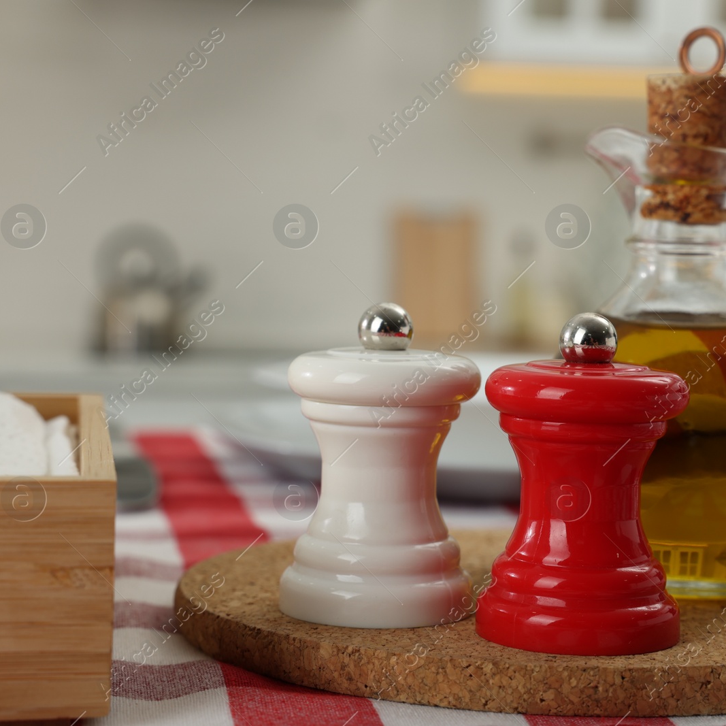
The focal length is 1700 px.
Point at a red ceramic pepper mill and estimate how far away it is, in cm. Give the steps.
Location: (582, 502)
Edges: (575, 652), (588, 312)
Apparent size = √((588 − 575)² + (652 − 312)²) = 340 px
Physical size ≈ 8.7 cm
Distance from the camera = focal length × physical size / apparent size = 1700 × 8.7 / 340 = 43.5 cm
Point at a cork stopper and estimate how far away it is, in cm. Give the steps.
Location: (691, 127)
Edges: (685, 223), (700, 27)
Apparent size = √((700 − 685)² + (223 − 27)²) = 197 px
Physical size ≈ 5.7 cm
Distance from the camera = focal length × physical size / apparent size = 1700 × 5.7 / 197 = 49.2 cm
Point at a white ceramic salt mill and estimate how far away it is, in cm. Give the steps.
Location: (377, 481)
Edges: (373, 627), (386, 303)
Apparent size = √((386 − 373)² + (627 − 303)²) = 324 px
Physical size ≈ 8.7 cm
Distance from the camera = focal length × physical size / apparent size = 1700 × 8.7 / 324 = 45.6 cm
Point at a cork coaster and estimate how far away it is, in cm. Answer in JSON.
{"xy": [497, 678], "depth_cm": 41.9}
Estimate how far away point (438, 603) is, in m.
0.458
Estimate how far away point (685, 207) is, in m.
0.495
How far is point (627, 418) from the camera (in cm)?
42.5
